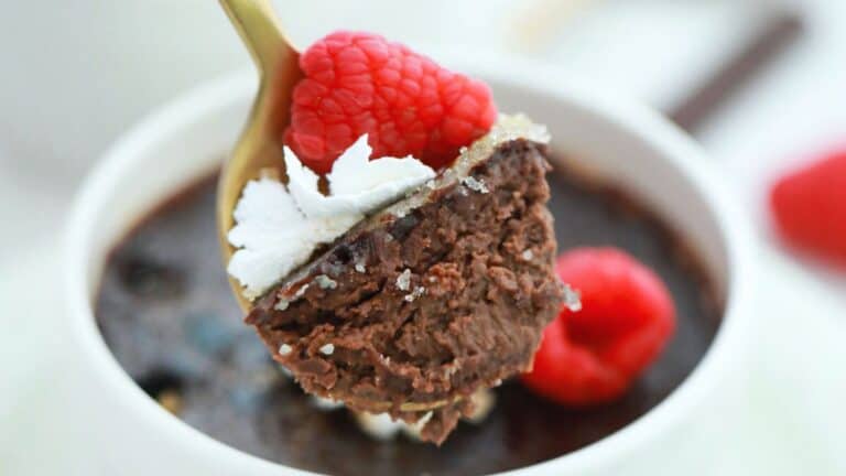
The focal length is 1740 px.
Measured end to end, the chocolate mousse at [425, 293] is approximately 0.035m.
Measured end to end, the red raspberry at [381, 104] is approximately 0.023m.
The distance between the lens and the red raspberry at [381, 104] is 0.198m.
